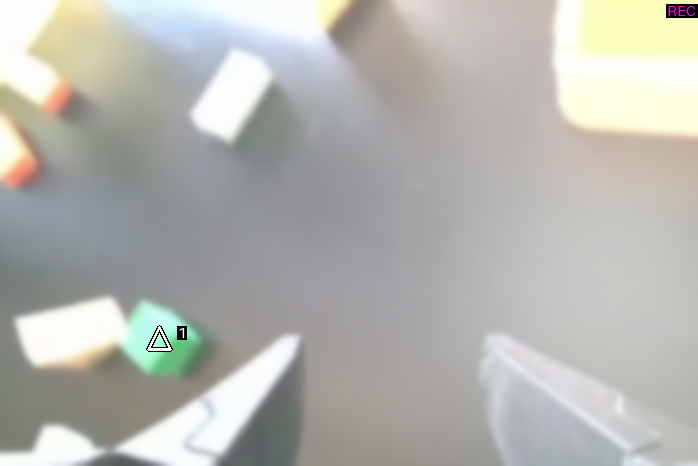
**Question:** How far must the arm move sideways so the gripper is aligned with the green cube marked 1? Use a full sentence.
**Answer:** Taken left-right from the claw, the green cube marked 1 is located 5.1 inches left.

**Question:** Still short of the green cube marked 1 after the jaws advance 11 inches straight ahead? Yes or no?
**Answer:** no

